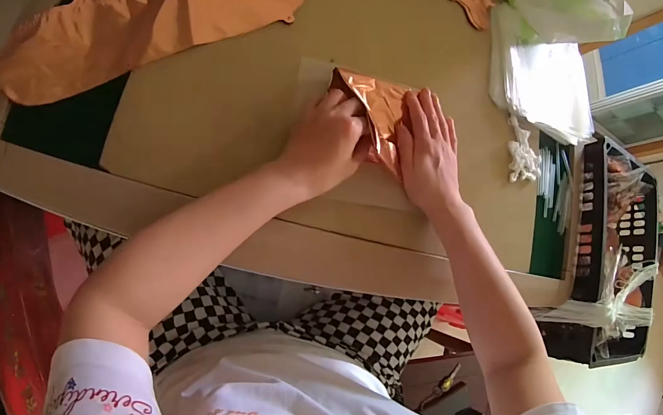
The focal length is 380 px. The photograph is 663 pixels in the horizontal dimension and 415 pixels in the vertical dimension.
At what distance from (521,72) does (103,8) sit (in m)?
0.618

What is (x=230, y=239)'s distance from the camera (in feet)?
1.099

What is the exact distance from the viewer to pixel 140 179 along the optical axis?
327 millimetres

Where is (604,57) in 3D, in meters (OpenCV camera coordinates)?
(1.925, -1.061, 2.024)

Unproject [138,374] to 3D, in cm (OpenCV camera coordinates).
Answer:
(-13.5, 11.5, 22.0)

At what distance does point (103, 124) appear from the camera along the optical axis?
0.335m

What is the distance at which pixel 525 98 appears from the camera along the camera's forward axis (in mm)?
544

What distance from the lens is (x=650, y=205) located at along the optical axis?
69.3 centimetres

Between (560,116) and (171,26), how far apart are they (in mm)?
618

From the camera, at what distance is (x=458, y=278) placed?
1.364 feet

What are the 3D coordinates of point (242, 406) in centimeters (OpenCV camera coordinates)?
(-7.7, 16.7, 28.3)

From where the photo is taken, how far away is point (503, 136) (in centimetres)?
53.3

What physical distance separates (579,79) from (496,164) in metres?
0.312

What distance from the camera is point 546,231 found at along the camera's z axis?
0.562 m

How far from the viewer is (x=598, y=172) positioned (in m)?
0.601
